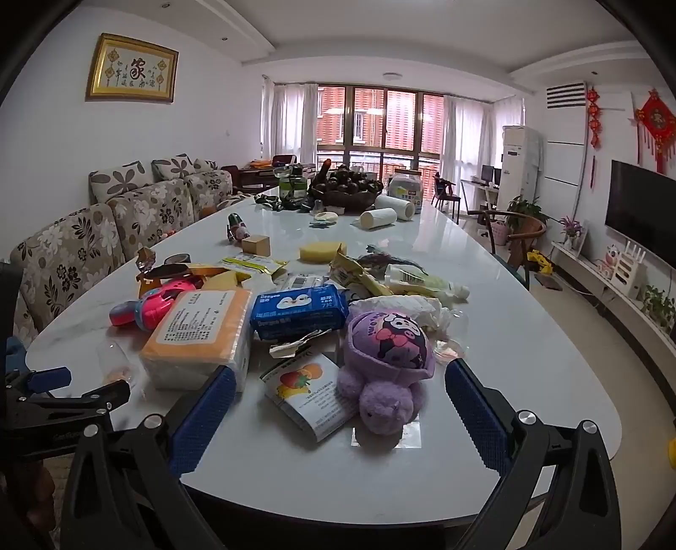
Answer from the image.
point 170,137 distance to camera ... 1553 mm
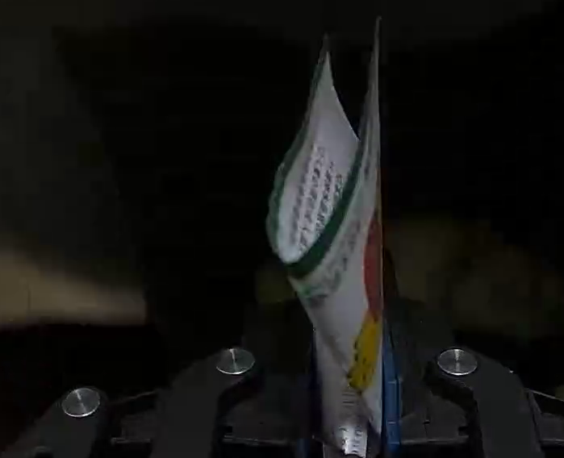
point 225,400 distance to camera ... 81 mm
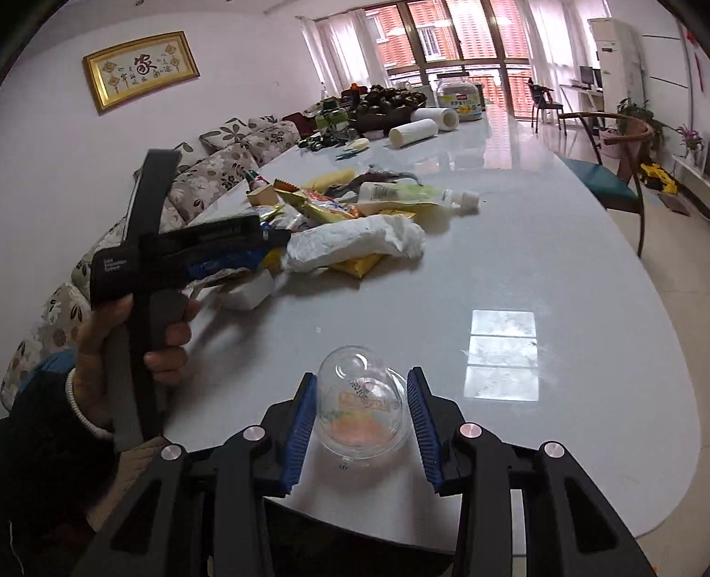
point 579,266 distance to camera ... 166 mm
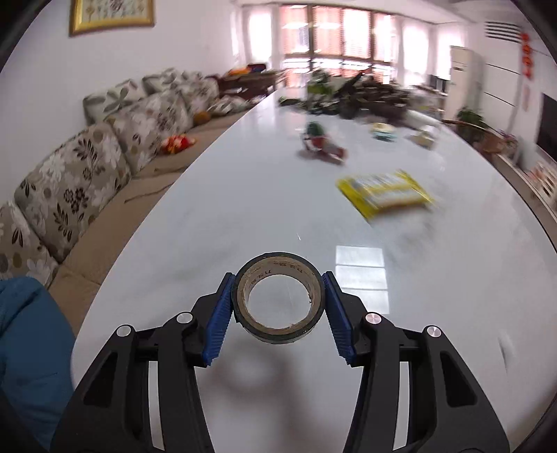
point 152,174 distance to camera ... 1133 mm
